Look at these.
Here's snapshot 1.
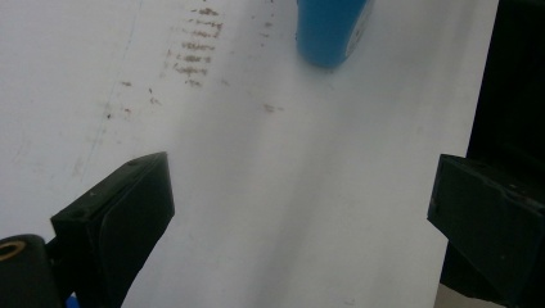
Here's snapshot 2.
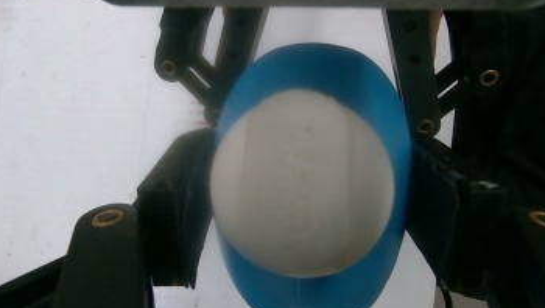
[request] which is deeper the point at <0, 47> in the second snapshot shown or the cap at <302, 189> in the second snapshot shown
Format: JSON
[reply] {"answer": "point at <0, 47> in the second snapshot shown"}
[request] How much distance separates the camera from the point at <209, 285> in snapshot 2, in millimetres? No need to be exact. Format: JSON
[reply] {"answer_mm": 338}
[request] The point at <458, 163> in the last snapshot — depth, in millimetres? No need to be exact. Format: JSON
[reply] {"answer_mm": 79}
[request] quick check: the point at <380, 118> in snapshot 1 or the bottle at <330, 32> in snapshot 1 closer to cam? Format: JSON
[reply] {"answer": "bottle at <330, 32> in snapshot 1"}
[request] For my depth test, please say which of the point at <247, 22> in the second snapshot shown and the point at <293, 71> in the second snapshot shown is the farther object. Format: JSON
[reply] {"answer": "point at <247, 22> in the second snapshot shown"}
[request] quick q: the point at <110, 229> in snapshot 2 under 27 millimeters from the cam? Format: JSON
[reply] {"answer": false}
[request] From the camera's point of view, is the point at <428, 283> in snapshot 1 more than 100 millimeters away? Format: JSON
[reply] {"answer": true}
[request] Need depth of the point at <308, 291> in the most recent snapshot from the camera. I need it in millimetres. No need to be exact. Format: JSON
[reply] {"answer_mm": 83}
